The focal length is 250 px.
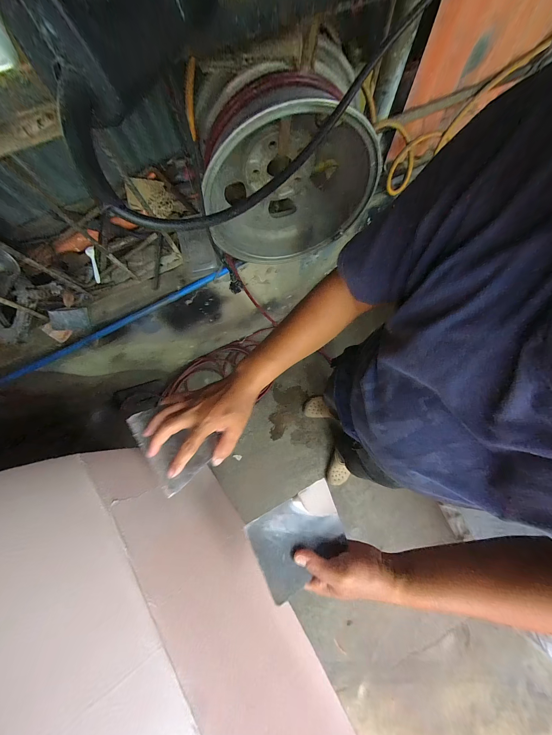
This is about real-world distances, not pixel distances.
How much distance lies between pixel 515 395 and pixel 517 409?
12 mm

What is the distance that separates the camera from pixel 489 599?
0.297 m

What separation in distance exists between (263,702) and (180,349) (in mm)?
1206

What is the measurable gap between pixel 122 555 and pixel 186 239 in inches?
29.46

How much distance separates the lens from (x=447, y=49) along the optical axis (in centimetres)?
57.6

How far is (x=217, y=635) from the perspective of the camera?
30.3 centimetres

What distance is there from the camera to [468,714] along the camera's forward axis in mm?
1329

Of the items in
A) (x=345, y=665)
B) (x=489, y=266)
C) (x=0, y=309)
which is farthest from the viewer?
(x=345, y=665)

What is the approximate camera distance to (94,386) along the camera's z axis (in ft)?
4.431

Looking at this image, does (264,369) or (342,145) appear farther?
(342,145)

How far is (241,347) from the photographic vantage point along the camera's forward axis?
153.7cm

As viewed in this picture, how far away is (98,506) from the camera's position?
0.307m

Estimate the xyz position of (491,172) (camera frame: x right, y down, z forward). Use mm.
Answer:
(158, -143, 181)

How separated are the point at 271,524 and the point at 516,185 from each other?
0.418 metres

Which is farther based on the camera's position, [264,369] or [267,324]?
[267,324]

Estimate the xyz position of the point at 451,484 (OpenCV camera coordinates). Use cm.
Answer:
(21.8, 14.4, 30.7)

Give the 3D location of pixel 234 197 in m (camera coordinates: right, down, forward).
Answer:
(-0.107, -0.443, 0.645)

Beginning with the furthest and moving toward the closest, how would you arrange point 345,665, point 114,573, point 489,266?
1. point 345,665
2. point 114,573
3. point 489,266

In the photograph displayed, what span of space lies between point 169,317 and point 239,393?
0.704 metres

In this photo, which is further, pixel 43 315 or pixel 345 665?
pixel 345 665

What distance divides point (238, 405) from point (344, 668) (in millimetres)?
1971

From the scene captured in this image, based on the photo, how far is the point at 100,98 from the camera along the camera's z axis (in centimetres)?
13.0

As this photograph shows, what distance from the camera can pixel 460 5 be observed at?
502 mm
